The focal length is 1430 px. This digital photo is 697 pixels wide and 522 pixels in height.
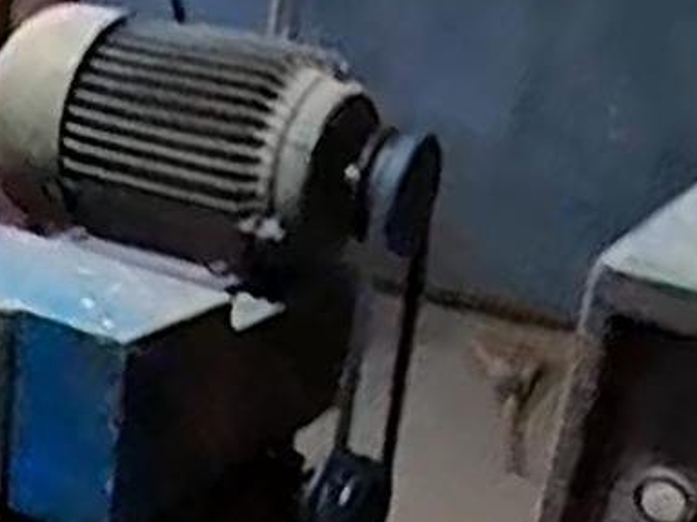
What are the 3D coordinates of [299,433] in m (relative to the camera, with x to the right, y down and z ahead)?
(-0.041, 0.141, 1.171)

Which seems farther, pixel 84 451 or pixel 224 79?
pixel 224 79

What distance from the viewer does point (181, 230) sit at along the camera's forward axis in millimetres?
1028

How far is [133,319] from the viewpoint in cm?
87.2

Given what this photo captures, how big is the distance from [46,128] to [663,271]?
528 mm

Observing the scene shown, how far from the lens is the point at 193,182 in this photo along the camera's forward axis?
101.8 cm

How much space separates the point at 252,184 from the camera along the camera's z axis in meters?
1.003

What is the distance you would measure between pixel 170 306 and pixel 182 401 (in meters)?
0.270

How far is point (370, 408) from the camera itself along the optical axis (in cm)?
113.5

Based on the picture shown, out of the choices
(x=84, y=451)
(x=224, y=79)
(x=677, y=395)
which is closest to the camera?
(x=677, y=395)

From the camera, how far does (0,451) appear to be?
0.897 meters

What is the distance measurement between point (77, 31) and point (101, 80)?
42mm

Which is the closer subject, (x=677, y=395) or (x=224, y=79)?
(x=677, y=395)

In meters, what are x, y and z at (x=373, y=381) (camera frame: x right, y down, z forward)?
(0.019, 0.093, 1.119)

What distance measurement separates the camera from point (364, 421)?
114.1 centimetres

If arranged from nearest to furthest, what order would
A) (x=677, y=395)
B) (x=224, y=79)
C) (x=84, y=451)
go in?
(x=677, y=395) < (x=84, y=451) < (x=224, y=79)

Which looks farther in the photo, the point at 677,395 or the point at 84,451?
the point at 84,451

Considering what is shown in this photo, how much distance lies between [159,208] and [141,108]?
7.5 cm

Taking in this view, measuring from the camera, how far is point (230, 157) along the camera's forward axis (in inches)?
39.92

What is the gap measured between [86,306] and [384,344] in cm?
27.8

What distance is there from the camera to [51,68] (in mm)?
1040

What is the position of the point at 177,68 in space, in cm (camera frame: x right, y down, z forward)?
(-12.6, -14.2, 105.2)

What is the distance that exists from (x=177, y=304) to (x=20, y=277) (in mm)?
107
